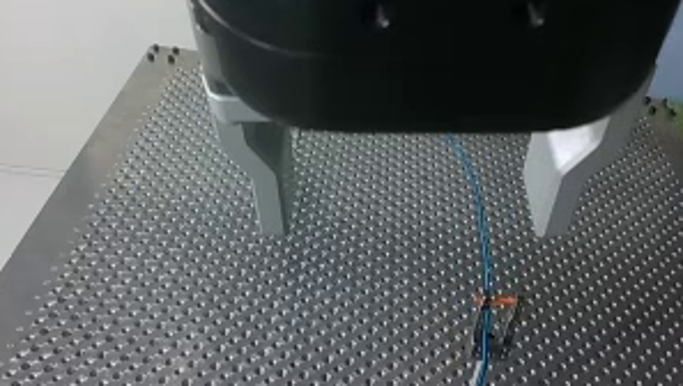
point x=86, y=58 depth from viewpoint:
1.683 m
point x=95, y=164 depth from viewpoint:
0.855 m
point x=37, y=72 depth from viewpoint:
1.718 m
